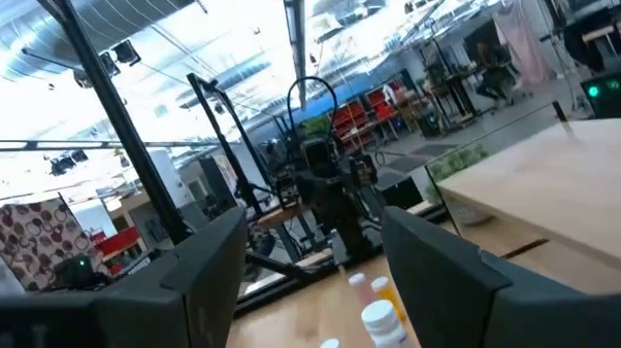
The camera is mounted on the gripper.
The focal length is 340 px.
Query: The white bottle at (381, 321) — how far ahead of the fingertips along the approach axis?
Result: 7.1 inches.
Query: What is the small orange bottle at (381, 285)'s position relative to the fingertips, in the tool frame?
Result: Right by 4.7 inches, down by 10.8 inches, forward by 11.3 inches.
Query: Gripper needs to face the white bottle at (381, 321). What's the shift across and up/down?
Result: Right by 3.5 inches, down by 9.1 inches.
